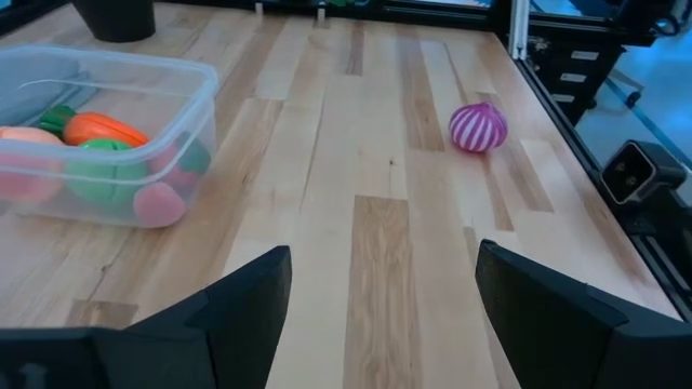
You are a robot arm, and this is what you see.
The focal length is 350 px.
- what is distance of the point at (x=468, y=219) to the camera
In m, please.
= 0.296
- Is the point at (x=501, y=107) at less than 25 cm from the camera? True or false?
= false
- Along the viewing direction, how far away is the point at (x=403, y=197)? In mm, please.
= 310
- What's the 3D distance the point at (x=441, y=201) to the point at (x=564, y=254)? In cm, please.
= 10.5
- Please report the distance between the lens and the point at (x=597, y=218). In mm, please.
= 307
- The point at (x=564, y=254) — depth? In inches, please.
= 10.9
